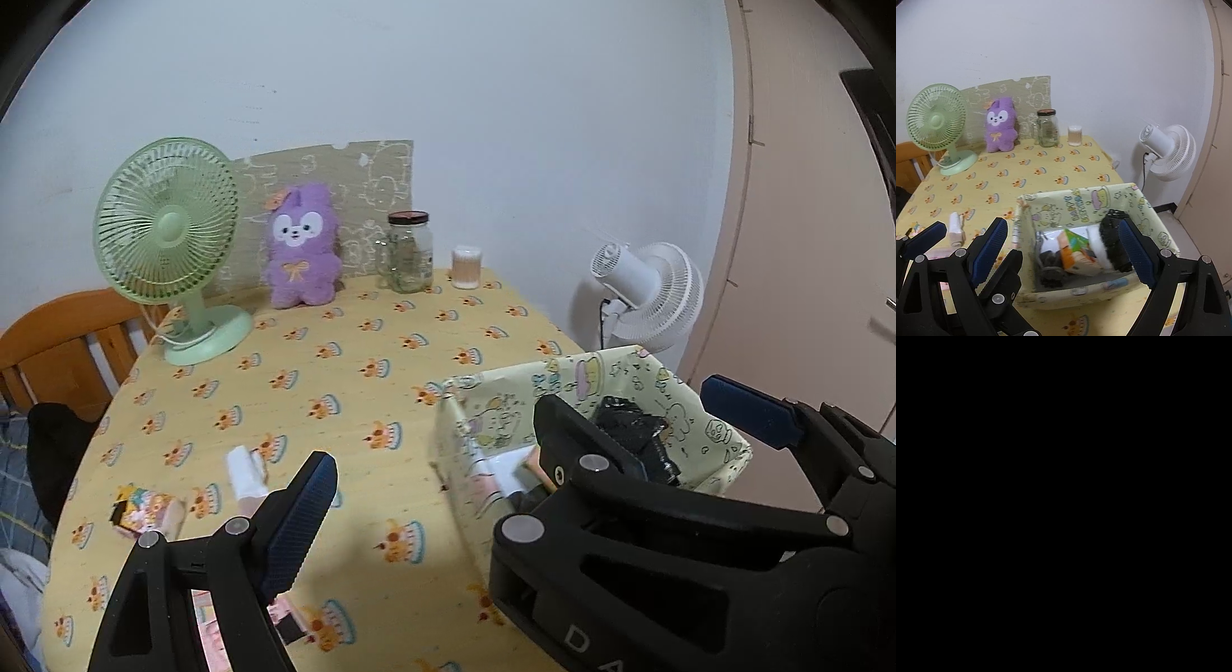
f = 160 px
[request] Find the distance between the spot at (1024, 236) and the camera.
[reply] 7.5 inches.
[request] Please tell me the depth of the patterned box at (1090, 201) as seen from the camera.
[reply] 9.8 inches.
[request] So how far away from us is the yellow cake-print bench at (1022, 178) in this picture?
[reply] 17.3 inches.
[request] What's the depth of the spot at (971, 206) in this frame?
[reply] 13.5 inches.
